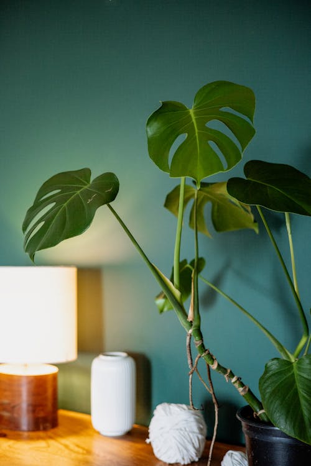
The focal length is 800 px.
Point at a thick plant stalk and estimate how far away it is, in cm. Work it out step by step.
Pixel: (196, 332)
Edges: (108, 204), (263, 420)
Size in pixels = √((263 - 108)² + (420 - 204)²) = 266 px
Physical size ≈ 55.7 cm
Depth = focal length · physical size / size in pixels = 800 · 55.7 / 266 = 167.5 cm
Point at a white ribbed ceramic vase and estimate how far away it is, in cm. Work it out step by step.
Pixel: (112, 393)
Edges: (112, 435), (113, 351)
Size in pixels = √((113 - 112)² + (435 - 351)²) = 84 px
Physical size ≈ 21.6 cm
Depth = focal length · physical size / size in pixels = 800 · 21.6 / 84 = 205.7 cm
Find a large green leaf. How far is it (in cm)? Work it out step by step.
Pixel: (200, 133)
Edges: (153, 160), (254, 100)
Size in pixels = √((254 - 153)² + (160 - 100)²) = 117 px
Physical size ≈ 23.1 cm
Depth = focal length · physical size / size in pixels = 800 · 23.1 / 117 = 157.9 cm
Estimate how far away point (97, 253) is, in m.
2.296
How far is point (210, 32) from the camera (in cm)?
209.2
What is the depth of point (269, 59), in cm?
199.2
